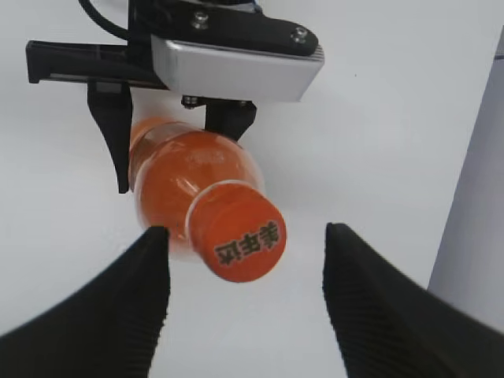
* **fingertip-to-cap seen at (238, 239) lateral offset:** 0.004m to the left
